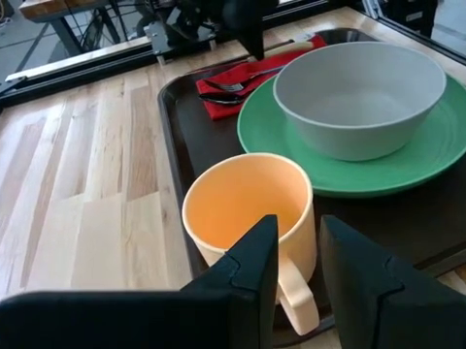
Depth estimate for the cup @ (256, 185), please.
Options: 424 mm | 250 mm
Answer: 250 mm
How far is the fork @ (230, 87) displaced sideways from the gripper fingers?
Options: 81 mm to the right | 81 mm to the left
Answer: 81 mm to the left
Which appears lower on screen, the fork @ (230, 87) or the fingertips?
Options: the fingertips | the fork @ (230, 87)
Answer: the fingertips
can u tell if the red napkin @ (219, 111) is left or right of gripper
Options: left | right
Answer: left
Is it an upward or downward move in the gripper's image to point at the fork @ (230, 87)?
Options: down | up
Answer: up
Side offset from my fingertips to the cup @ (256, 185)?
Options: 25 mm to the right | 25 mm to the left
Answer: 25 mm to the left
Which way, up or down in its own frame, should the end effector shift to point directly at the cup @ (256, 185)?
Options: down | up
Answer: down
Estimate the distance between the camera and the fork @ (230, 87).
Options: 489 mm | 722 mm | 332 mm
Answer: 489 mm
